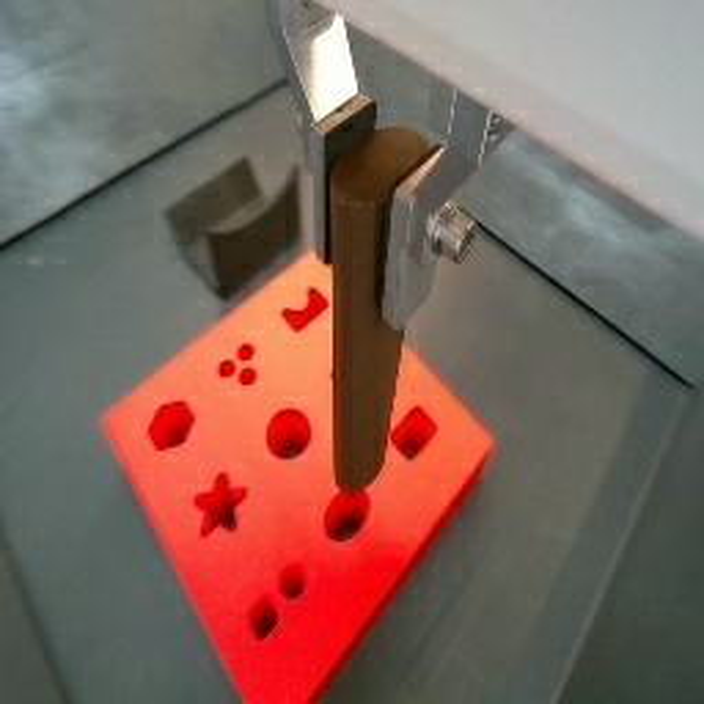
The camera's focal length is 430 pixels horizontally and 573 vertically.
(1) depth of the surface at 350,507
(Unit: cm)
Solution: 34.0 cm from the camera.
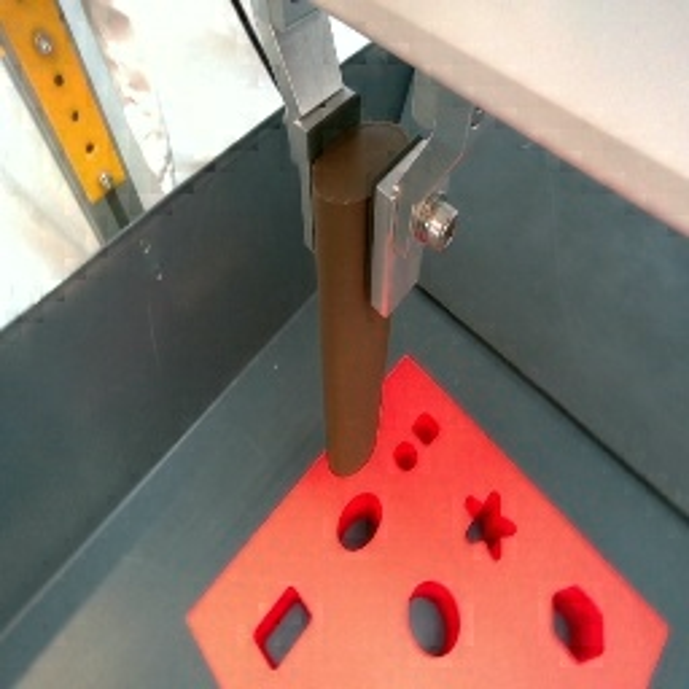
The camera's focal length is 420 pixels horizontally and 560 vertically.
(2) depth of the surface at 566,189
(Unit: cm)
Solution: 36.9 cm from the camera.
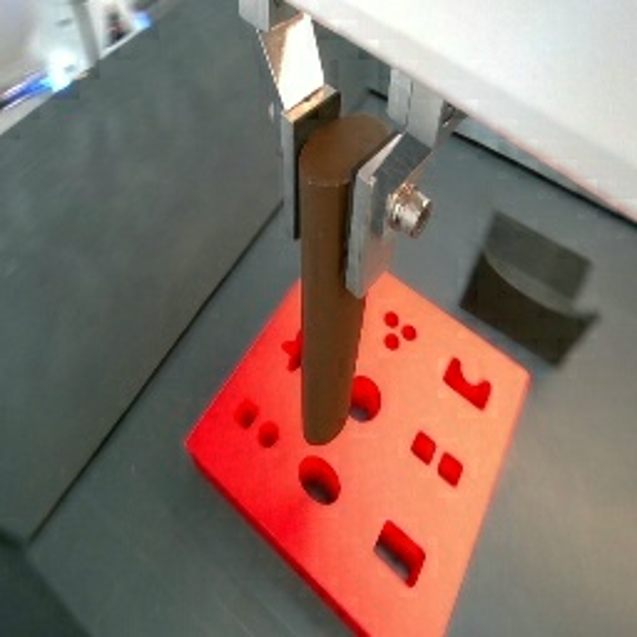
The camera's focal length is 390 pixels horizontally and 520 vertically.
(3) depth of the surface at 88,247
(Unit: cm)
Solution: 36.6 cm from the camera.
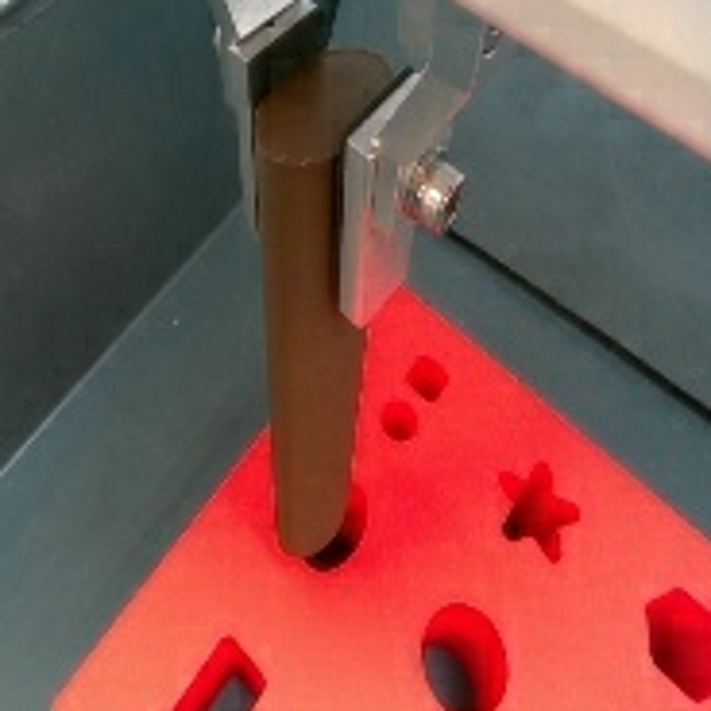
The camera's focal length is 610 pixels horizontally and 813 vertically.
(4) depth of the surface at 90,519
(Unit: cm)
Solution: 30.7 cm from the camera.
